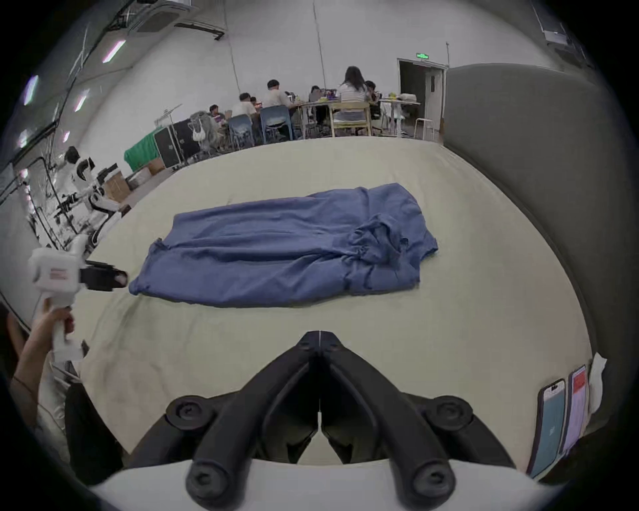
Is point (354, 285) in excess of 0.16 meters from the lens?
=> yes
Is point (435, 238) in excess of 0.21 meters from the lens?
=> yes
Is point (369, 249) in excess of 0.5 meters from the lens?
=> no
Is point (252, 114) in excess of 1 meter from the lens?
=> yes
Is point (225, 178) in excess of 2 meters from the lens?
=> no
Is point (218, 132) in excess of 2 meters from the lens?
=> yes
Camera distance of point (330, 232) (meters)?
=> 0.342
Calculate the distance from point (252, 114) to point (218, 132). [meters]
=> 0.907
